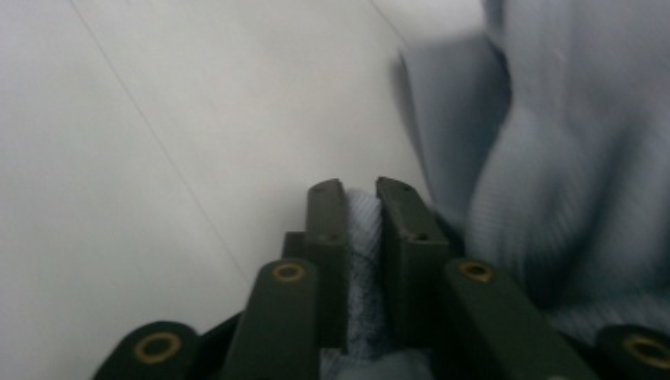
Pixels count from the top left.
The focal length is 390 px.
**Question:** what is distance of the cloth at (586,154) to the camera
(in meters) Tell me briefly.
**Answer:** The cloth at (586,154) is at a depth of 0.09 m.

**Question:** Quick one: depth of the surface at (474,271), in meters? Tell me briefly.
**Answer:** The distance from the camera to the surface at (474,271) is 0.07 m.

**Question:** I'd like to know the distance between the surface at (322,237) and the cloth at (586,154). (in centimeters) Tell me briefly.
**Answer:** The estimated distance from the cloth at (586,154) to the surface at (322,237) is 6 cm.

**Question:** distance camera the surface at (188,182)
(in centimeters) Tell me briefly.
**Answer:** From where the picture was taken, the surface at (188,182) is about 11 cm away.

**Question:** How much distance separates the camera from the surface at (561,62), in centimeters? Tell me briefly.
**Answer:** The surface at (561,62) is at a depth of 9 cm.

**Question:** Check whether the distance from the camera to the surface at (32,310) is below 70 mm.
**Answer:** no

